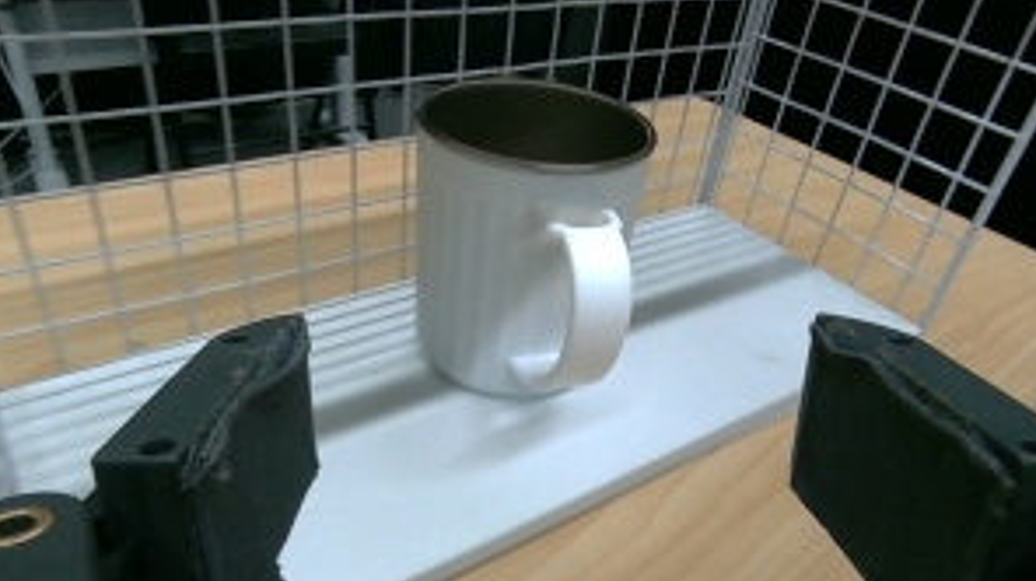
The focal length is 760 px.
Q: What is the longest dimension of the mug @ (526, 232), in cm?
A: 12.7cm.
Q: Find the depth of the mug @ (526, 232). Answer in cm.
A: 25.7cm.
